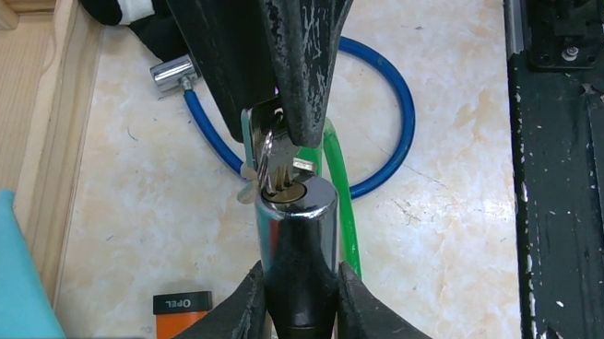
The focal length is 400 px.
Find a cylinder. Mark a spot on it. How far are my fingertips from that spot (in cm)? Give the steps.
Where the fingertips would meet: pixel (304, 272), depth ≈ 14.9 cm
Cylinder: pixel (296, 214), depth ≈ 9.2 cm
Forward = object depth − fingertip depth = 9.2 − 14.9 = -5.7 cm
Right of the fingertips ≈ -0.2 cm
Down from the fingertips ≈ -2.1 cm
Distance = √(forward² + right² + down²) = √((-5.7)² + (-0.2)² + (-2.1)²) = 6.1 cm
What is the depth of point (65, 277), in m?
0.354
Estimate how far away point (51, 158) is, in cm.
34.2
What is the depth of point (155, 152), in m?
0.382
